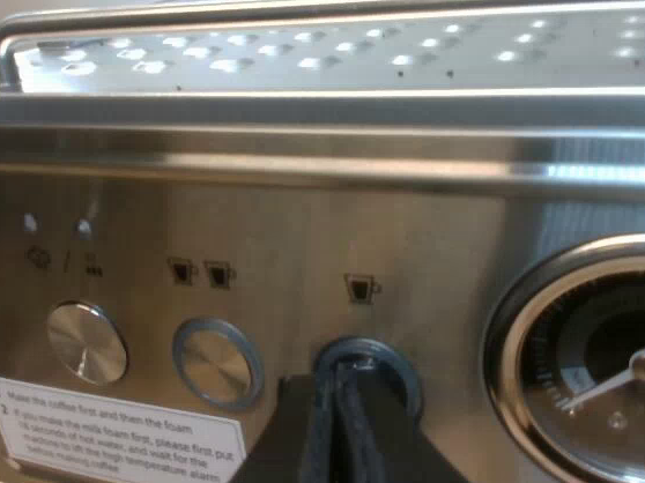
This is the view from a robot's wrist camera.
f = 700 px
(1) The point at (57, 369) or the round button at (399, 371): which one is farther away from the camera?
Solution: The point at (57, 369), it's more distant.
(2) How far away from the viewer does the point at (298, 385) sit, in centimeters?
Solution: Approximately 11.0 centimeters.
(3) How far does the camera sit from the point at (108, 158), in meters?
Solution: That's 0.124 meters.
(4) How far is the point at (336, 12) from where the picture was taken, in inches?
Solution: Close to 4.1 inches.
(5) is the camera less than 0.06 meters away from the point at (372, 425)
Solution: No
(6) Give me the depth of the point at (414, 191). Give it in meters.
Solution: Approximately 0.105 meters.
